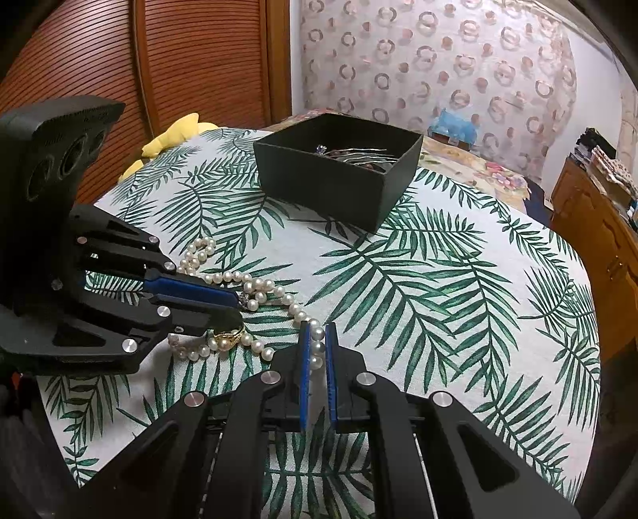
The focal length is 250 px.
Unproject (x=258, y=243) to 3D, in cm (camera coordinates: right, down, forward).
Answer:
(-4.8, -2.1, 19.4)

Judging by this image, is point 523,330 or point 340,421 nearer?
point 340,421

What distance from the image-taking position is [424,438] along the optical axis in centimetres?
6.0

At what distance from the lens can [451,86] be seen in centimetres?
125.7

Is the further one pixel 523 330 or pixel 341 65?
pixel 341 65

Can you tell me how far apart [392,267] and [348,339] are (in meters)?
0.066

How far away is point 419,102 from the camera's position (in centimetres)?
148.2

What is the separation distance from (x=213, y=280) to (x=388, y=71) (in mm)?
2095

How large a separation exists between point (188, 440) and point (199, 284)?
9.9 cm

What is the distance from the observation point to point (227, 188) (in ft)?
0.831

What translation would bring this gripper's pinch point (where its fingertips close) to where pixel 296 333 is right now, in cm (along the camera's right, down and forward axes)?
(-1.4, 0.2, 1.4)

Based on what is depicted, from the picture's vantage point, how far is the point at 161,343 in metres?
0.136

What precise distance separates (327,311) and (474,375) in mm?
105

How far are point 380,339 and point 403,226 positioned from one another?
0.110 metres

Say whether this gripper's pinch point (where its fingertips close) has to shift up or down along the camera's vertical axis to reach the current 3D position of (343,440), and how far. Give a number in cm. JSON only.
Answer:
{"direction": "down", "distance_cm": 5.1}

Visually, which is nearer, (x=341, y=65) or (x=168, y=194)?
(x=168, y=194)

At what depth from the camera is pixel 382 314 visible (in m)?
0.151

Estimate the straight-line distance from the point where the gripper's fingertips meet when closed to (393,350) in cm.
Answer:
4.6

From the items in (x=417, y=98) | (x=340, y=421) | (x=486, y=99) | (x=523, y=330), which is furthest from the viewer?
(x=417, y=98)

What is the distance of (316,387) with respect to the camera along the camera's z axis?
0.404 ft

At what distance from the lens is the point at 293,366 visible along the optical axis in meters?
0.089

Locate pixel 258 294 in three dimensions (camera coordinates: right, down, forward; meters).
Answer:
(-0.039, 0.016, 0.158)

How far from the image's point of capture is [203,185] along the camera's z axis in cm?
26.2

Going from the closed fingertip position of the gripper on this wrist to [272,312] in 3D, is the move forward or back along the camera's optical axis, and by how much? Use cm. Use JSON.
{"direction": "forward", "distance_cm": 2.4}

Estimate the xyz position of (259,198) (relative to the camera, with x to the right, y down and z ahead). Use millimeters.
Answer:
(-59, -72, 237)

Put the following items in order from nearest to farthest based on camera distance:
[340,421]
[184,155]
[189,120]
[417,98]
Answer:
[340,421], [184,155], [189,120], [417,98]

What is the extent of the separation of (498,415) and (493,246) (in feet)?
0.507
